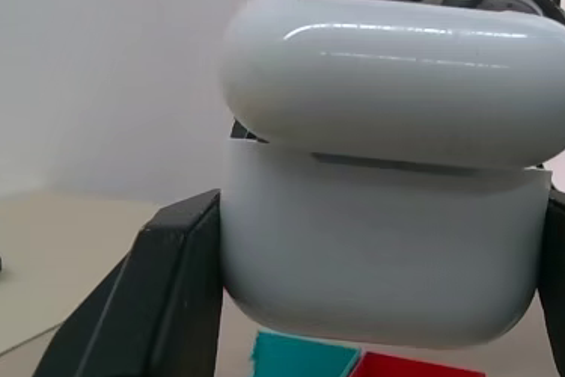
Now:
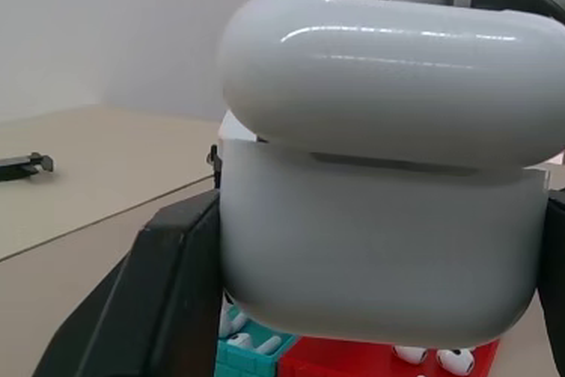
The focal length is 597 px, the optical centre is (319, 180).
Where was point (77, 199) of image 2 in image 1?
[29, 302]
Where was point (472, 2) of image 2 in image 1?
hidden
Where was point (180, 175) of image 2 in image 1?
hidden
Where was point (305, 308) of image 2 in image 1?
on the gripper
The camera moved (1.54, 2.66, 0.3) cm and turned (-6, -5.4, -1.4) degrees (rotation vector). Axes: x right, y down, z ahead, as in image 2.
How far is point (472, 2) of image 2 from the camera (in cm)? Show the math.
Match in image 1: hidden, so can't triangulate
Depth by eye: about 31.6 cm
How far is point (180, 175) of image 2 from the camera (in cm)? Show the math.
Match in image 1: hidden, so can't triangulate
Depth by eye: about 59.5 cm
